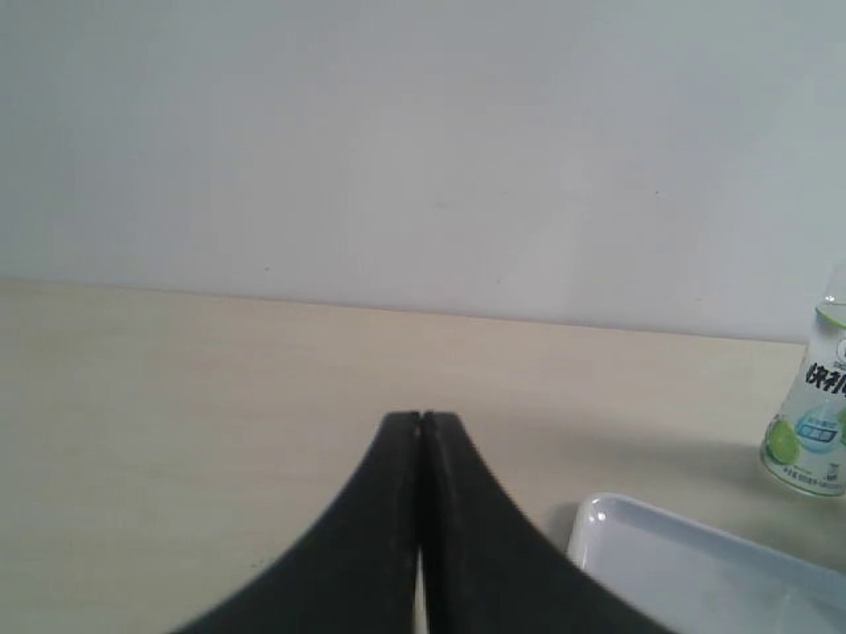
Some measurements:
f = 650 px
To aim the arm at the white tray located at x=688, y=569, jog it 16.4 centimeters right and 23.5 centimeters down.
Projected onto the approach axis, the distance from the fingertips to the white tray located at x=688, y=569 comes to 21.9 centimeters.
